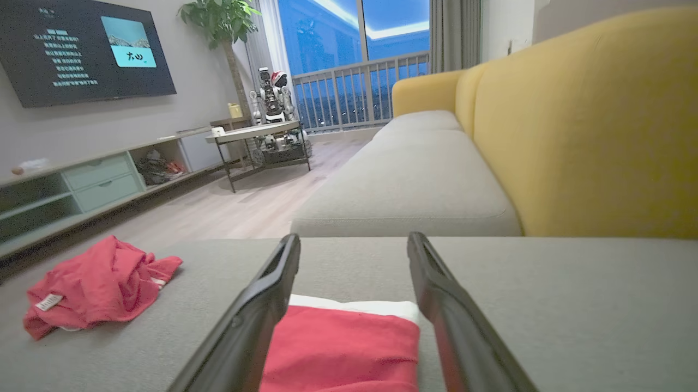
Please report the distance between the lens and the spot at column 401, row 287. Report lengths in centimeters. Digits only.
32.0

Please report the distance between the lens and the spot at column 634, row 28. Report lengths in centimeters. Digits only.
34.3

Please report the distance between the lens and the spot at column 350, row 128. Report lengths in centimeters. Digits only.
358.7

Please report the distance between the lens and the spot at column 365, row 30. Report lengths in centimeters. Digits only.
311.0

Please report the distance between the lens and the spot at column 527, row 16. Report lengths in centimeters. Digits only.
134.6

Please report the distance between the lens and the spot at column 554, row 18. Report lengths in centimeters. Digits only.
107.3

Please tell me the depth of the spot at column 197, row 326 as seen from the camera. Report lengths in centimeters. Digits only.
30.9

